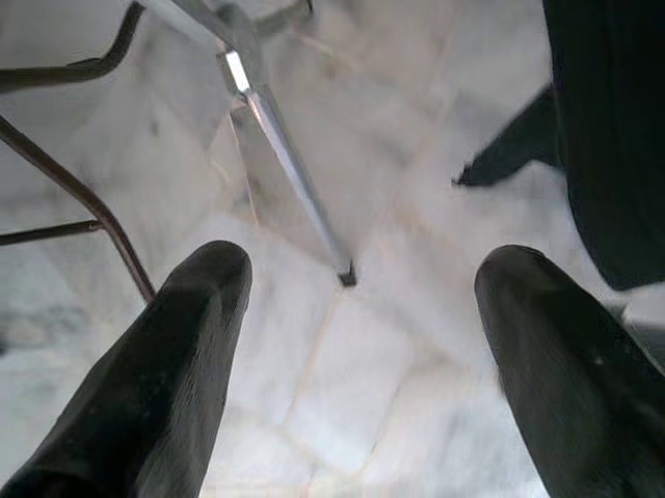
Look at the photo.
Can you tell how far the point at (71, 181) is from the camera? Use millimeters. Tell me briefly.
From where the picture was taken, the point at (71, 181) is about 542 mm away.
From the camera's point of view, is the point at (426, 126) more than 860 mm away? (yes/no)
No
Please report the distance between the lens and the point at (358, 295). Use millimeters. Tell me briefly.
Seen from the camera, the point at (358, 295) lies at a depth of 633 mm.
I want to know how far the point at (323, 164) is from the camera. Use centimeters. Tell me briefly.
Along the camera's viewing axis, the point at (323, 164) is 64.3 cm out.
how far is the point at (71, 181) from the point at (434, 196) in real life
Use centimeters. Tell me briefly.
The Euclidean distance from the point at (434, 196) to the point at (71, 181) measures 49.9 cm.
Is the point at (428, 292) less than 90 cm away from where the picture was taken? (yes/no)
Yes
